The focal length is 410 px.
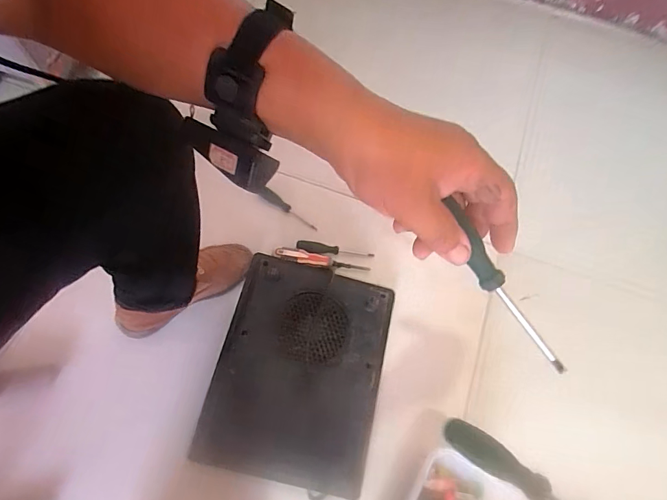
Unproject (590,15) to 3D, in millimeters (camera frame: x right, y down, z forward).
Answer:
(713, -650, 1145)

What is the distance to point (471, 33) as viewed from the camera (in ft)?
4.39

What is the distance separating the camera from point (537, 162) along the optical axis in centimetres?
160.4

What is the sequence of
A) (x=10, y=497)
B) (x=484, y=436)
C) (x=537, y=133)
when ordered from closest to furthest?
1. (x=484, y=436)
2. (x=10, y=497)
3. (x=537, y=133)

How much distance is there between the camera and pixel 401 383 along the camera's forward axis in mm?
733

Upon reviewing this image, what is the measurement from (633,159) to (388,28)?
94.6 centimetres

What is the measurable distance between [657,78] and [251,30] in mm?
1442

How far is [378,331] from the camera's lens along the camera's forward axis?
731mm

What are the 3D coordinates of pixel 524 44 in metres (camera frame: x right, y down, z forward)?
(0.596, -0.643, 1.293)

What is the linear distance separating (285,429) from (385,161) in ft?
1.73

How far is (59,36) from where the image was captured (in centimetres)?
26.8

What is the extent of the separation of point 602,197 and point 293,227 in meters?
1.27

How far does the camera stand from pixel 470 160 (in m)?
0.26

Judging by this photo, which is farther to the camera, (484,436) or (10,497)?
(10,497)

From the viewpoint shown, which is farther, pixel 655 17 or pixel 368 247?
pixel 655 17

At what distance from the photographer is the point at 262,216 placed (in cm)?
85.8

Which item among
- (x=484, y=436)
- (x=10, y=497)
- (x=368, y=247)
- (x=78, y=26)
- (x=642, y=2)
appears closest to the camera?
(x=78, y=26)

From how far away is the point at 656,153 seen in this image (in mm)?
1360

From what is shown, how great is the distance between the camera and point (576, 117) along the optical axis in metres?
1.40

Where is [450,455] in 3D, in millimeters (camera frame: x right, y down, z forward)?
(177, 311, 626)

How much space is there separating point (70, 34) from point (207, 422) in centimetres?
55.2

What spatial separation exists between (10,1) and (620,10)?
4.523 ft

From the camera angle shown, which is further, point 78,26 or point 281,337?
point 281,337
